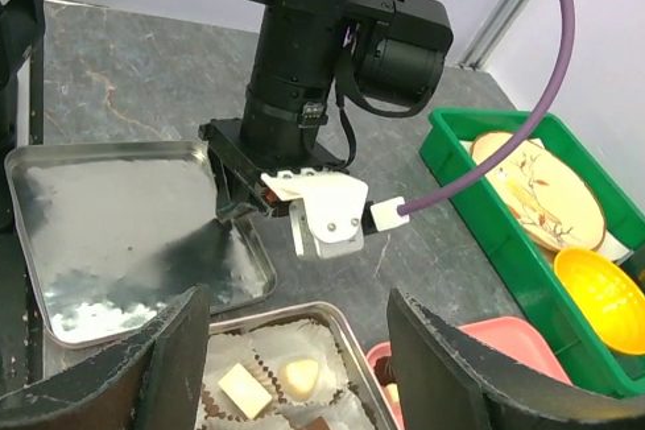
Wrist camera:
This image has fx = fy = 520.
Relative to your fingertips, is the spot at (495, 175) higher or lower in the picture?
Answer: higher
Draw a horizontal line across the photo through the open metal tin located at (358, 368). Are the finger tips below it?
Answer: no
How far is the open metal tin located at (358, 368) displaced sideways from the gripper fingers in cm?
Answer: right 4.2cm
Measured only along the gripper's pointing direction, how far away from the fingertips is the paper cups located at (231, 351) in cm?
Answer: approx. 9.2cm
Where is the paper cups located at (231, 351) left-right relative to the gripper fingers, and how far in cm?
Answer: left 5.0cm
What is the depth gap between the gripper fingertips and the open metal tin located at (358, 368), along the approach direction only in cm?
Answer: approx. 9.0cm
